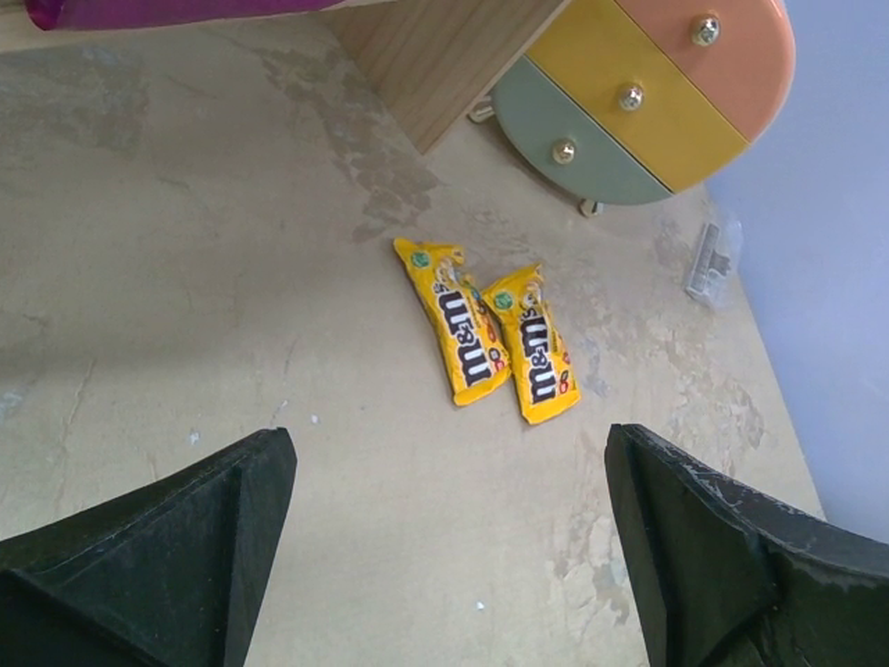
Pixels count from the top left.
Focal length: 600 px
Q1. If a bug swapped left and right in a detector, which object would it wrongly call the left one, the packet at (x=450, y=299) or the small knob at (x=704, y=35)?
A1. the small knob

Q2. To check whether a tray fits between them, you run a ruler from the small knob at (x=704, y=35) toward the packet at (x=450, y=299). Which way in the picture does it point, right or left?
A2. left

